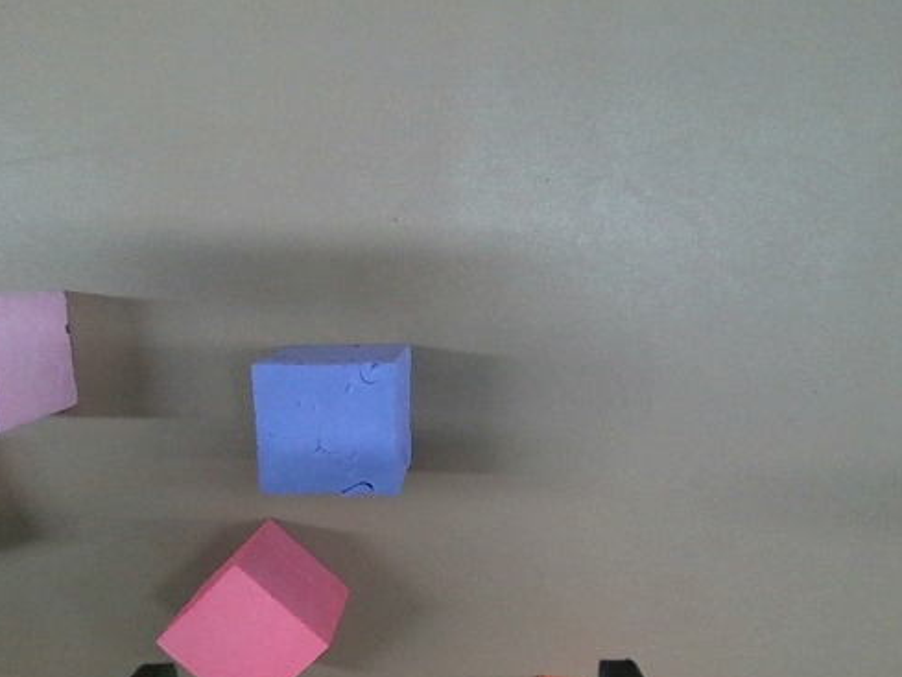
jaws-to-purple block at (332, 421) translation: 3.3 cm to the left, 3.9 cm up, 15.0 cm forward
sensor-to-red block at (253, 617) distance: 33.0 cm
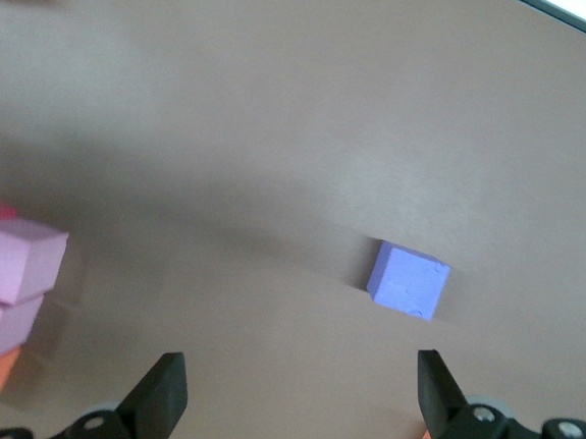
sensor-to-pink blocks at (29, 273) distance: 38.6 cm
